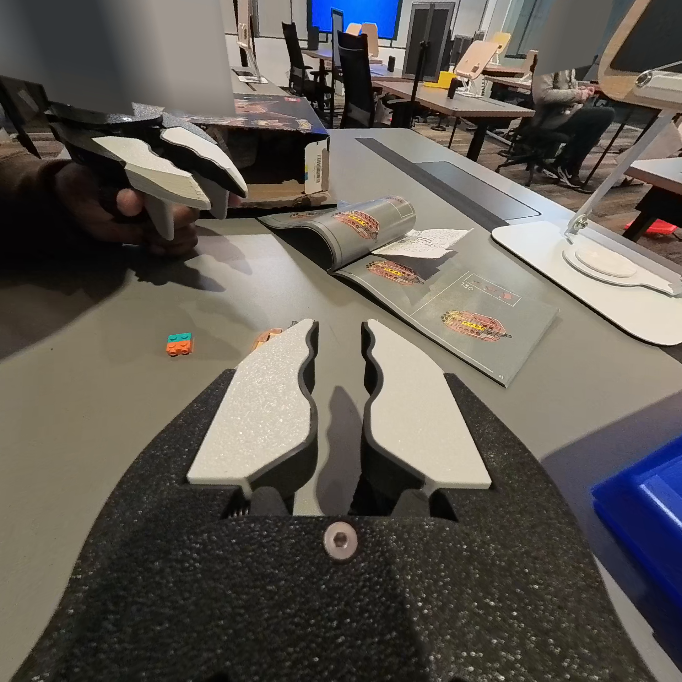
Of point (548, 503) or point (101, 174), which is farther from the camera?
point (101, 174)

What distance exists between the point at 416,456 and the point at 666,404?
0.902 feet

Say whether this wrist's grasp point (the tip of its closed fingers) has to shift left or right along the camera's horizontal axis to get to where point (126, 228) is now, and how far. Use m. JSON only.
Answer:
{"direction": "left", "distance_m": 0.204}

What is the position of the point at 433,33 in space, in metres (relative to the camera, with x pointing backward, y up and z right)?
(-1.579, 1.699, 0.511)

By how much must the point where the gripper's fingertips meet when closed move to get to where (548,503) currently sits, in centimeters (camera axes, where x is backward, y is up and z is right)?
(8.4, -4.3, 4.4)

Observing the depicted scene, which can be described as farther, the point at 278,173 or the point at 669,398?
the point at 278,173

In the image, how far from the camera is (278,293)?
0.275m

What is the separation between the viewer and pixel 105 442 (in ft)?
0.564

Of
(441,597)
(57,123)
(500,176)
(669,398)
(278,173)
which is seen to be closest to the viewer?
(441,597)

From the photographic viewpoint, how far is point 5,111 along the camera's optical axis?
3.568 ft

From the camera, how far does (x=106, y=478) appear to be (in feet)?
0.519

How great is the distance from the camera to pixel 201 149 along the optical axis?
224 mm

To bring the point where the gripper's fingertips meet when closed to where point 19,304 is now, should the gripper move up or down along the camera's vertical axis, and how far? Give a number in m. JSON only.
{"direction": "up", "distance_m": 0.023}

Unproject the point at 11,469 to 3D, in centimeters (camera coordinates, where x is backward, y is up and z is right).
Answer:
(-15.8, -7.1, -18.2)

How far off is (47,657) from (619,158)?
15.723ft

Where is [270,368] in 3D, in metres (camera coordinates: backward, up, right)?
(-0.095, -0.009, -0.023)

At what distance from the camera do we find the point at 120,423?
180mm

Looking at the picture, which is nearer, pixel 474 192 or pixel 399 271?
pixel 399 271

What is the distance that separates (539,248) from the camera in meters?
0.363

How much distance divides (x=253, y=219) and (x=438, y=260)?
239mm

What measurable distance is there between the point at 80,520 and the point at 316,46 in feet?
18.509

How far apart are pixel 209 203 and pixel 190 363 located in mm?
115

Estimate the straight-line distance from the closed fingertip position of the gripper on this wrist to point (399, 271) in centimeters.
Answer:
17.9

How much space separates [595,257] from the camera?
34.4cm

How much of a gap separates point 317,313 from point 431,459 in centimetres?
20.4

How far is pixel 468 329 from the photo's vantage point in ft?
0.843

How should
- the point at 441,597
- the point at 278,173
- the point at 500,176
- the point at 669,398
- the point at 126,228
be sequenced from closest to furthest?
1. the point at 441,597
2. the point at 669,398
3. the point at 126,228
4. the point at 278,173
5. the point at 500,176
